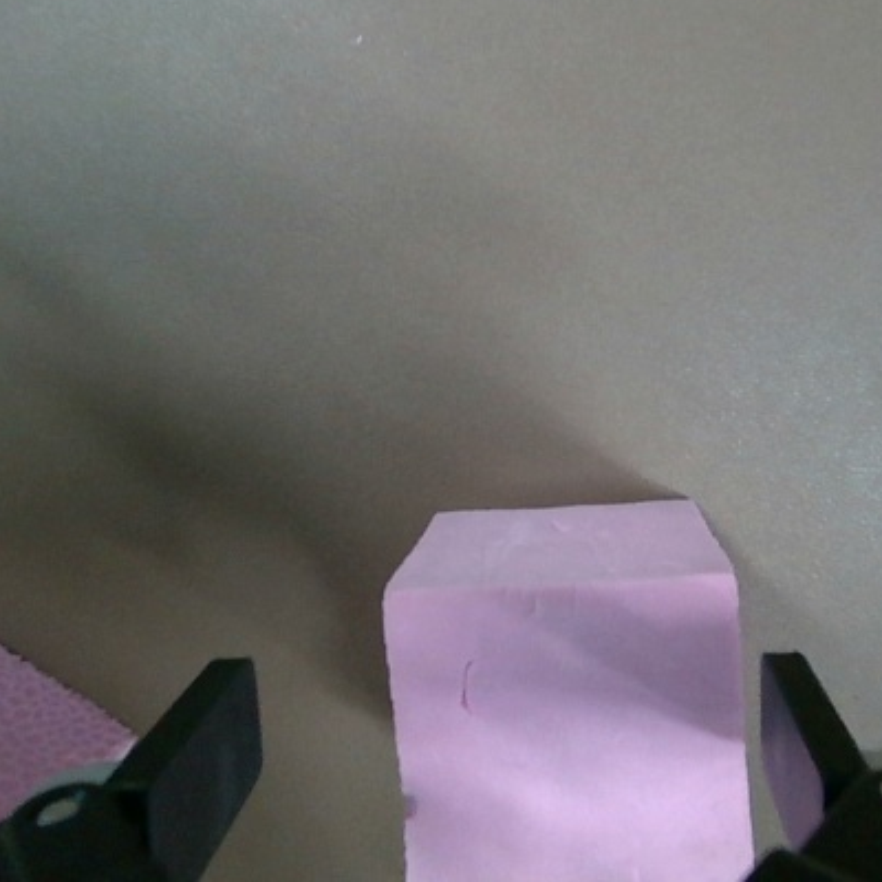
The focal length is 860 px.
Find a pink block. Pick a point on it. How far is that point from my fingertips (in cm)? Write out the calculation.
Where the fingertips would meet: at (511, 666), depth: about 16.4 cm
Pink block: at (565, 640), depth: about 14.9 cm
Ahead = object depth - fingertip depth = 14.9 - 16.4 = -1.5 cm
Right of the fingertips: about 1.0 cm
Down from the fingertips: about -1.0 cm
Total distance = sqrt(ahead^2 + right^2 + down^2) = sqrt((-1.5)^2 + 1.0^2 + (-1.0)^2) = 2.1 cm
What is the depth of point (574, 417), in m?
0.20
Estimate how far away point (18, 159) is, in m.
0.20
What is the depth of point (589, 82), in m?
0.20
